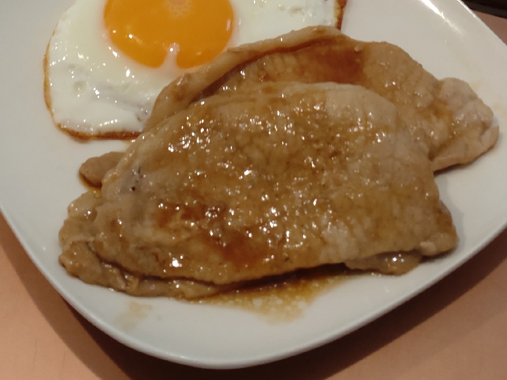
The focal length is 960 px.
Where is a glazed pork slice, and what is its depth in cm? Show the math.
Location: (262, 193)
Edge pixels: (63, 226), (428, 165)
Size in the image = sqrt((428 - 63)^2 + (226 - 165)^2) = 370 px
Physical size: about 11.0 cm
Depth = focal length * physical size / size in the image = 960 * 11.0 / 370 = 28.5 cm
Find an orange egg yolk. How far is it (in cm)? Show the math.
Location: (170, 17)
Edge pixels: (104, 12), (231, 21)
Size in the image = sqrt((231 - 104)^2 + (21 - 12)^2) = 127 px
Physical size: about 4.5 cm
Depth = focal length * physical size / size in the image = 960 * 4.5 / 127 = 34.0 cm
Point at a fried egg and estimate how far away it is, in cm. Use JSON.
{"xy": [184, 17], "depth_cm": 33.6}
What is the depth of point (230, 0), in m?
0.348
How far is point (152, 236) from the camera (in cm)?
28.2
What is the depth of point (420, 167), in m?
0.291
